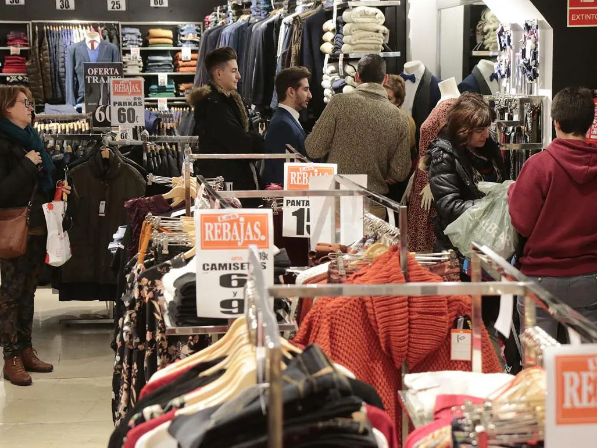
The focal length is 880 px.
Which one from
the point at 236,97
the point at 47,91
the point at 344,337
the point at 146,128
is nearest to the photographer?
the point at 344,337

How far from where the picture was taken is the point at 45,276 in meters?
6.18

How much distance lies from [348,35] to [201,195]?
3.24 m

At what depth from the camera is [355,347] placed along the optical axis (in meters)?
2.20

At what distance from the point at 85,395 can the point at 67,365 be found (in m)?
0.56

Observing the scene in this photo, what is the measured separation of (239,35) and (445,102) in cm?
437

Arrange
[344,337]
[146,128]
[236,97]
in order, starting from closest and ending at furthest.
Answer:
1. [344,337]
2. [236,97]
3. [146,128]

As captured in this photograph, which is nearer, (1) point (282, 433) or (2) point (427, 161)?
(1) point (282, 433)

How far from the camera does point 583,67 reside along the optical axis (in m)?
4.63

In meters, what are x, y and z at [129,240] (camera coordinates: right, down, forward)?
(-0.77, 0.08, 4.02)

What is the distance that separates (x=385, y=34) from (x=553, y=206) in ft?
10.7

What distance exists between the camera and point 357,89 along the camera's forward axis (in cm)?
533

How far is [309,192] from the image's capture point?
3.10 metres

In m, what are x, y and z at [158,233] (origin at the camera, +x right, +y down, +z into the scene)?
(-0.50, 0.03, 3.17)

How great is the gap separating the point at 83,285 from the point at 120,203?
609mm

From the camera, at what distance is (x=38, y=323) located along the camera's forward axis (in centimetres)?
631

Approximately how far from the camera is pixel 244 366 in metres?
1.53

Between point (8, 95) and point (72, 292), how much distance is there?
130 cm

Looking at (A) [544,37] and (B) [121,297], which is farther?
(A) [544,37]

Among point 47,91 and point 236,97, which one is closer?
point 236,97

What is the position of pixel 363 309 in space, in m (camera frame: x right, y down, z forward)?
(0.16, 0.21, 2.22)

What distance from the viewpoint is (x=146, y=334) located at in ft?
8.94

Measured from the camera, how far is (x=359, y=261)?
2566 mm
